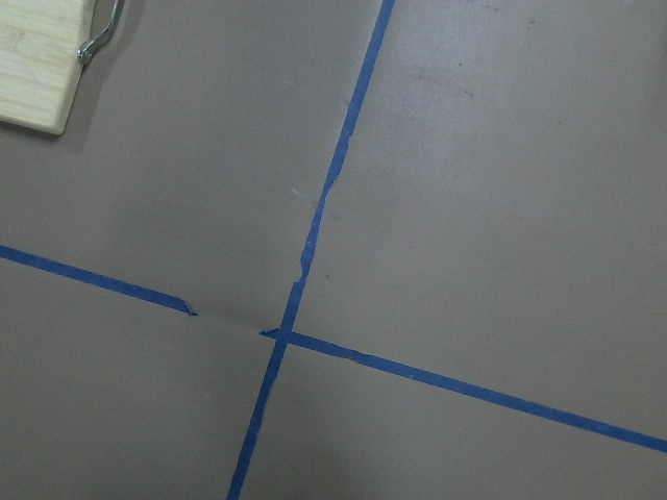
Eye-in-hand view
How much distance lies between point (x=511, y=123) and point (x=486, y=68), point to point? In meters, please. 0.053
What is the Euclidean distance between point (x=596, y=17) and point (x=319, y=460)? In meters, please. 0.453
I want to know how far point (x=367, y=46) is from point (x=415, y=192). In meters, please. 0.133
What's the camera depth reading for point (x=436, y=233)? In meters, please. 0.409
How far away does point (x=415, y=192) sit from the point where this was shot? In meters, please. 0.410
